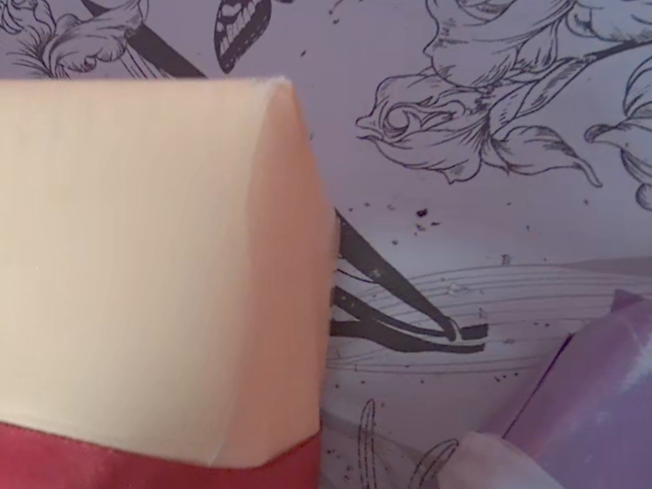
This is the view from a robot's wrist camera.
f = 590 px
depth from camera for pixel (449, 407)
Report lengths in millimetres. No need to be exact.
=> 225
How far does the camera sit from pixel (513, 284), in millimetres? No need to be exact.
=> 231
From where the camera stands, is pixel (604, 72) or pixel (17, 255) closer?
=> pixel (17, 255)
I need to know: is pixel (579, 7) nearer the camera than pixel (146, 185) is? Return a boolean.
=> False
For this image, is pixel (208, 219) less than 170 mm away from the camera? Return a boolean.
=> True
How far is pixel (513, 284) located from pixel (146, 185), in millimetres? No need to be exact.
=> 160
